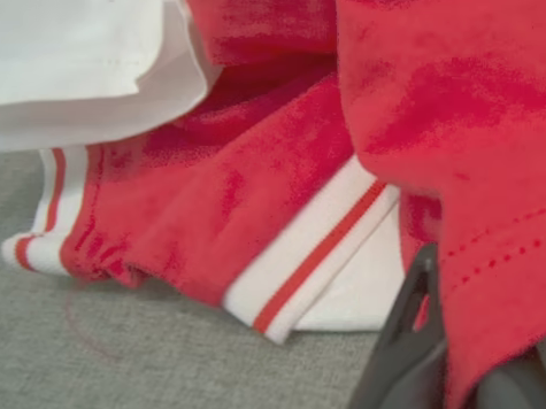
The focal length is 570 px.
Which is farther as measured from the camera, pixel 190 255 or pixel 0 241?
pixel 0 241

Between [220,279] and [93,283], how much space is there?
0.058m

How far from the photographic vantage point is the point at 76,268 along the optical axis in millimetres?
165

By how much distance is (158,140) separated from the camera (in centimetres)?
19.2

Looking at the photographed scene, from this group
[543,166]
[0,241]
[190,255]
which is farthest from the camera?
[0,241]

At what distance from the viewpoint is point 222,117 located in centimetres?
17.7

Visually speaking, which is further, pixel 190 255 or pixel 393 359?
pixel 190 255

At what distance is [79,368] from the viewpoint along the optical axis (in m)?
0.162

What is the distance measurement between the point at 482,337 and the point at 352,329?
0.054m

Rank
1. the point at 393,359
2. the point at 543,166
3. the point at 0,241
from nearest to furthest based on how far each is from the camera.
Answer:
the point at 393,359
the point at 543,166
the point at 0,241

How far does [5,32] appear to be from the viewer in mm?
193

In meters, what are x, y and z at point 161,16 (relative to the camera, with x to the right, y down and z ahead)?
(-0.030, -0.053, 0.175)

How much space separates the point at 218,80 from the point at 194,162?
25 mm

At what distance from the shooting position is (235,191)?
15.1cm

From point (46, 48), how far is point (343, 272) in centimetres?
11.6

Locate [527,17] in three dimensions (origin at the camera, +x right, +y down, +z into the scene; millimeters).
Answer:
(55, -42, 116)

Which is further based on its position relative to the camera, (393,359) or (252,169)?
(252,169)

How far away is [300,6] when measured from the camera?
0.459 feet

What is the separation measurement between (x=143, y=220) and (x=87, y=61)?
0.163ft

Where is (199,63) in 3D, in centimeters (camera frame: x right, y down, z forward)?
(-2.0, -4.0, 17.4)

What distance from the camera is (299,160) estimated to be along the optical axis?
0.151 meters

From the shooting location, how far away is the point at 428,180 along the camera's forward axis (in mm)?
110
